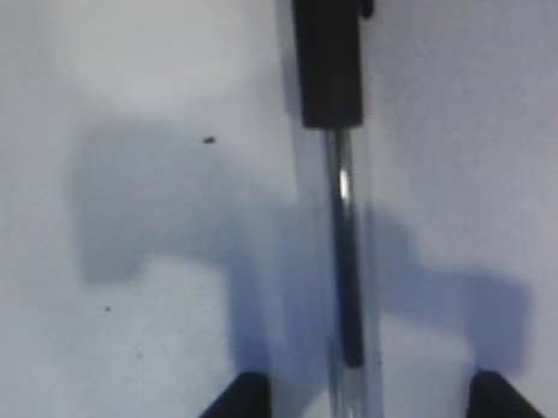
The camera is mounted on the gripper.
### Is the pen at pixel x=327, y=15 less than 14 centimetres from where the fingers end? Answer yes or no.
yes

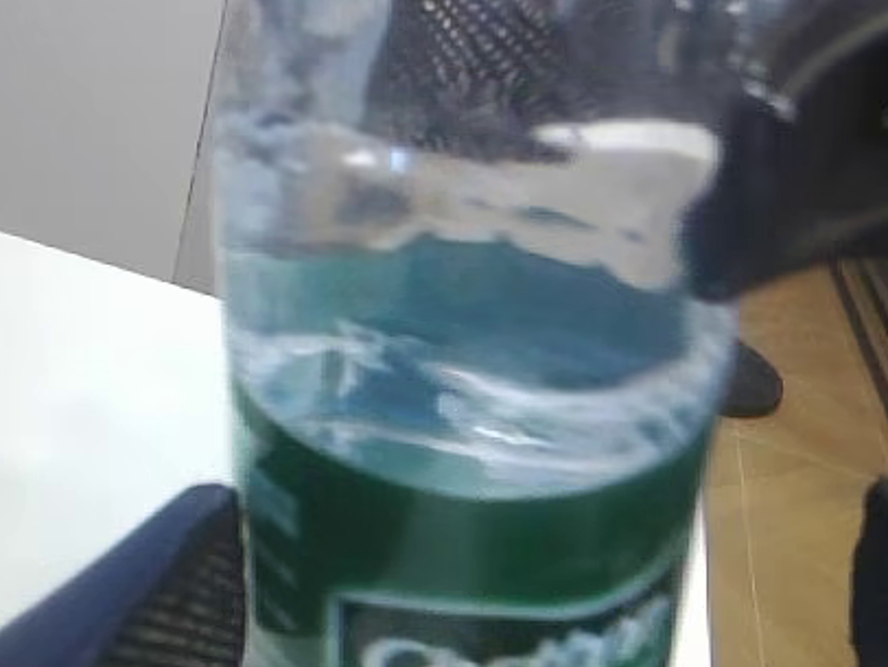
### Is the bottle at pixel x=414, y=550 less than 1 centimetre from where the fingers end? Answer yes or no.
no

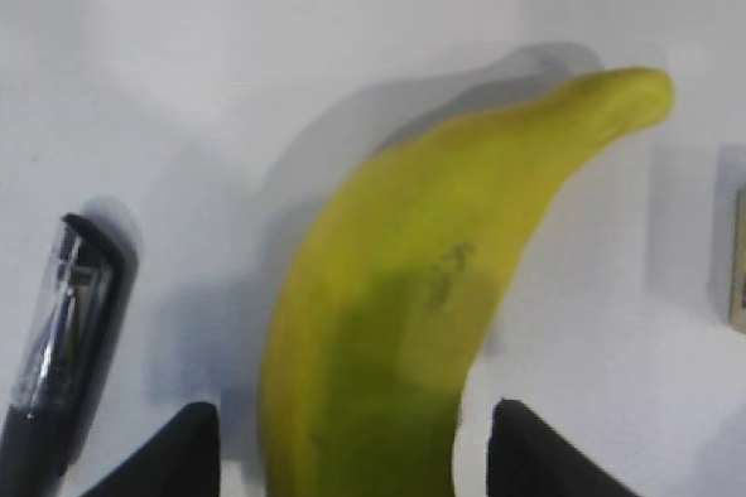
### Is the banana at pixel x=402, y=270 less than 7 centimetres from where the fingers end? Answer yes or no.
yes

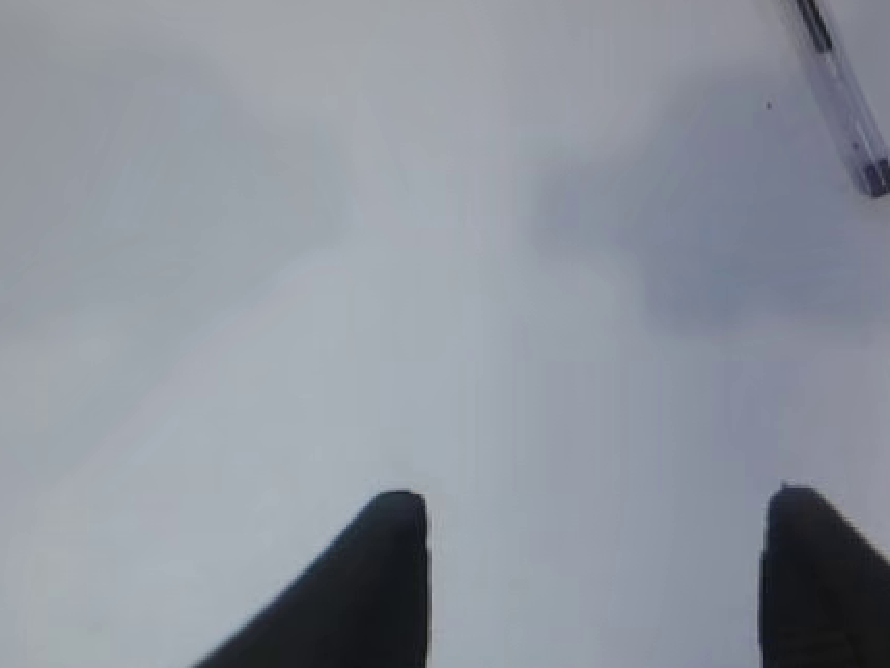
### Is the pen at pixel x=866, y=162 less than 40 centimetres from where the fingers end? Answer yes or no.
yes

